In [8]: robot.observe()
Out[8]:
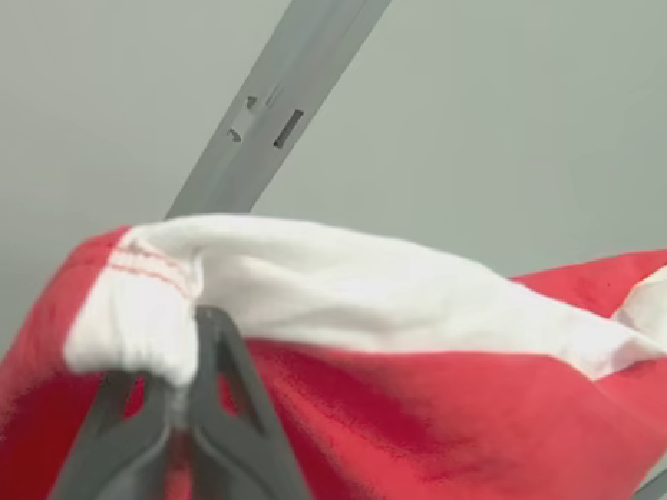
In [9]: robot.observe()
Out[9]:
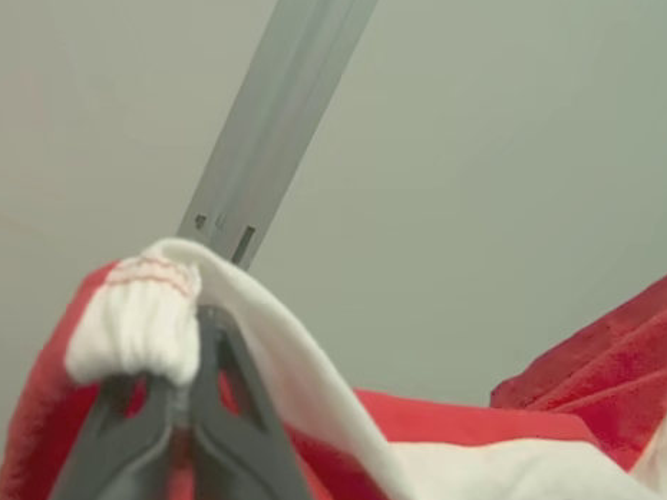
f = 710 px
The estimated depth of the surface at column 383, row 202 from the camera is 588 millimeters.
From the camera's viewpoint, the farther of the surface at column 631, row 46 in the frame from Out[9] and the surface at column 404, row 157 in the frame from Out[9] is the surface at column 631, row 46 in the frame from Out[9].
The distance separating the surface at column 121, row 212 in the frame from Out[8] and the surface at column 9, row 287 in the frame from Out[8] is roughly 108 millimeters.
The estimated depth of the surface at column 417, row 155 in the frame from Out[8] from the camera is 657 millimeters.
